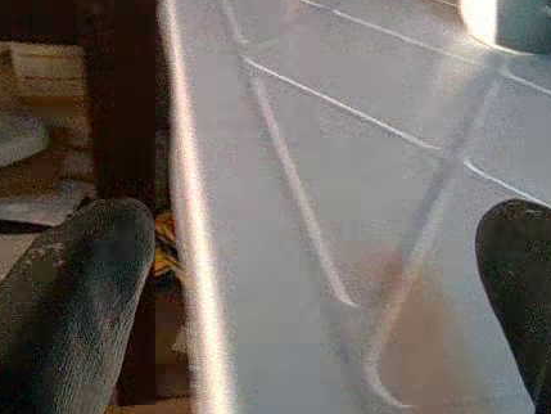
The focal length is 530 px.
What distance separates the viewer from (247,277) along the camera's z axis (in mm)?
128

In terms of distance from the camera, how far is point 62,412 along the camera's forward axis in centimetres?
6.6

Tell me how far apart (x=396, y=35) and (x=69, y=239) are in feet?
0.834

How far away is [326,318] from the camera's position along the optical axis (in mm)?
125

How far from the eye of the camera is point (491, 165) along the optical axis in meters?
0.198

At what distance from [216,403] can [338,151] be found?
109mm

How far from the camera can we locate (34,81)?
0.850 m

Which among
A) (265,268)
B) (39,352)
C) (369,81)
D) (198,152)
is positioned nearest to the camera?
(39,352)

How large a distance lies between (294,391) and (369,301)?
1.37 inches

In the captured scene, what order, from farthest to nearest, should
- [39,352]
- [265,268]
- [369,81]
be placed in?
1. [369,81]
2. [265,268]
3. [39,352]

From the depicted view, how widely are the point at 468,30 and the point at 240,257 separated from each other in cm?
25.6

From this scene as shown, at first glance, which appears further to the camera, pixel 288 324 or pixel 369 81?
pixel 369 81

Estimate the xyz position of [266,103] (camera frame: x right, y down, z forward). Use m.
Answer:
(-0.003, -0.041, 0.204)

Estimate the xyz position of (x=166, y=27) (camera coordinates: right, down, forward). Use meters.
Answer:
(-0.054, -0.088, 0.254)

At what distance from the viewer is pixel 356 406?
10.8cm

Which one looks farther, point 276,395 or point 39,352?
point 276,395

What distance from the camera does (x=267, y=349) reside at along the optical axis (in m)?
0.113

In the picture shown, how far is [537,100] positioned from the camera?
10.08 inches

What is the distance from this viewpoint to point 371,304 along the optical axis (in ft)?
0.432

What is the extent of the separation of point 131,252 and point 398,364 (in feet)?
0.215

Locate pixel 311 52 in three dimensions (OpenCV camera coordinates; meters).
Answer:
(0.018, -0.075, 0.250)

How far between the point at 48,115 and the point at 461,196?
84.1 centimetres
